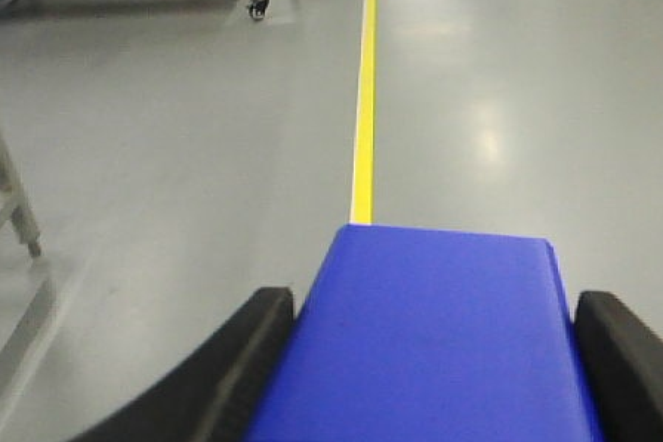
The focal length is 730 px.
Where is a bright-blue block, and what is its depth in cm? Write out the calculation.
Position in the image: (426, 410)
Edges: (270, 382), (583, 382)
Span in pixels = 583 - 270 = 313 px
Actual span ≈ 4.1 cm
Depth = focal length × actual span / span in pixels = 730 × 4.1 / 313 = 9.6 cm
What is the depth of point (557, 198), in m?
1.943
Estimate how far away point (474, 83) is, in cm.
259.8
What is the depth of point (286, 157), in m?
2.207
